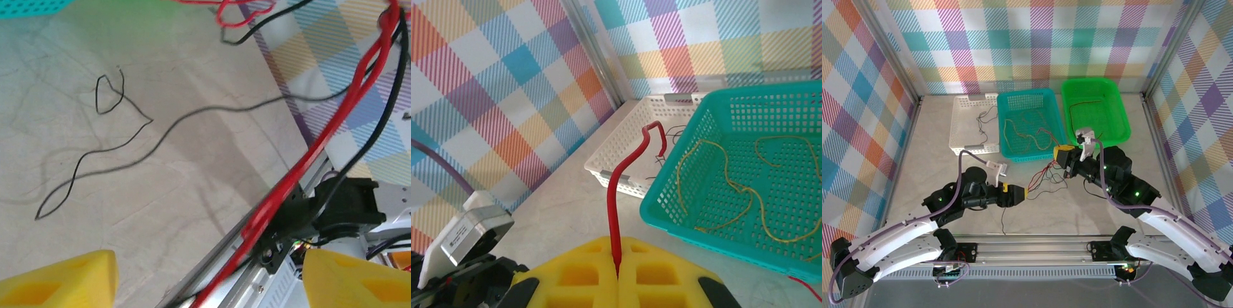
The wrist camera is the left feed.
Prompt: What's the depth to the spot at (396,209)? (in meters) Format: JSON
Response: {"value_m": 0.360}

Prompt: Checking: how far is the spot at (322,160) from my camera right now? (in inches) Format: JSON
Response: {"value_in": 26.9}

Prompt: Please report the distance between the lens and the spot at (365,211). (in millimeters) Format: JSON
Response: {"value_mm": 364}

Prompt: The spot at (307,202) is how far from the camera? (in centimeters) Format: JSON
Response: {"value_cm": 41.9}

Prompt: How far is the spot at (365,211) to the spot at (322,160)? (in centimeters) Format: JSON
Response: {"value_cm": 33.3}

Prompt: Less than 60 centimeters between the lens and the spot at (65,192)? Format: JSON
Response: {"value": true}

